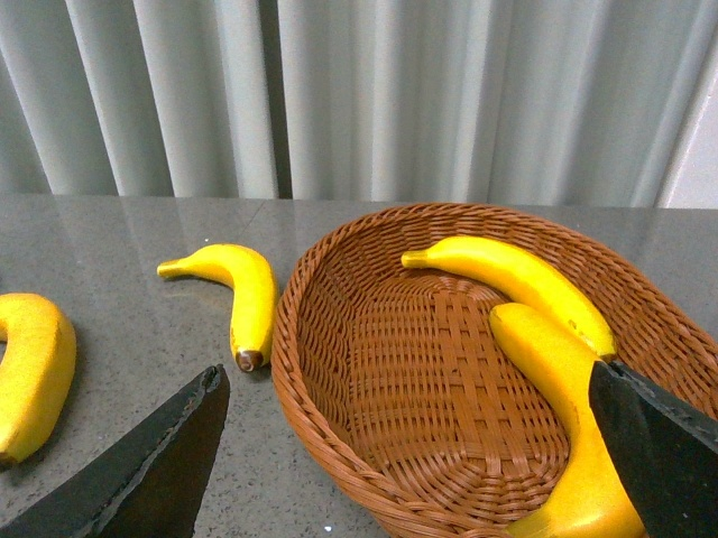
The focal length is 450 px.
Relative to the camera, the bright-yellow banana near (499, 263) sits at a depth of 0.385 meters.
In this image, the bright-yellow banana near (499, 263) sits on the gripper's right.
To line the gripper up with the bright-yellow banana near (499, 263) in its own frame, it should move 0.112 meters to the right and 0.115 meters down.
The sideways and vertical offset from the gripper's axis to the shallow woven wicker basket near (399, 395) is 0.018 meters to the right and 0.147 meters down.
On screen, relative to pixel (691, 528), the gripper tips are higher.
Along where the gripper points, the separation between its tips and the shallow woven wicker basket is 0.140 meters.
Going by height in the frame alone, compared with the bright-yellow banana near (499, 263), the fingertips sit lower.
